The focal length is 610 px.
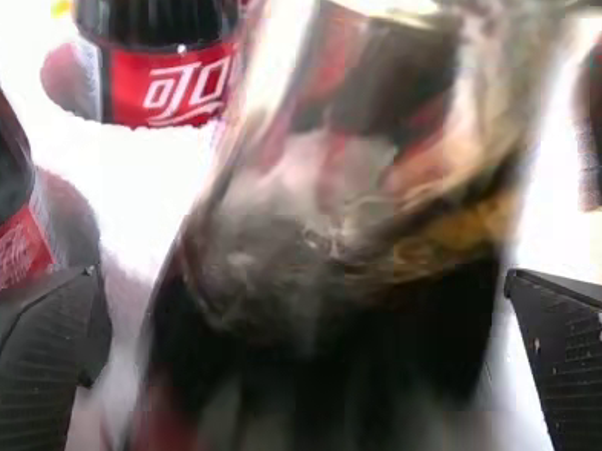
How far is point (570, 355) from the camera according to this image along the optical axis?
89mm

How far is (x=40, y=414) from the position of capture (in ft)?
0.25

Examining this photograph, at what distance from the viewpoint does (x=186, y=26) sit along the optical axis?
17.2 cm

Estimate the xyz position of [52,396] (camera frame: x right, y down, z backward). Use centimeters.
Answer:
(-3.4, 2.4, -8.0)

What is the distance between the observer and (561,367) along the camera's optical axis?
91mm

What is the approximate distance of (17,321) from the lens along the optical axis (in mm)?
70

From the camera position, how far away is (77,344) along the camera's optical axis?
8.8 cm

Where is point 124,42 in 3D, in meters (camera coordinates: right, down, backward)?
(-0.050, -0.052, -0.170)

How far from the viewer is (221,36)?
0.590ft

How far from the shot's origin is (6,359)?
6.6 cm

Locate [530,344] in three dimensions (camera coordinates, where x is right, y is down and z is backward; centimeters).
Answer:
(3.7, 1.9, -10.0)

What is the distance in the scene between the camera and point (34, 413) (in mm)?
73
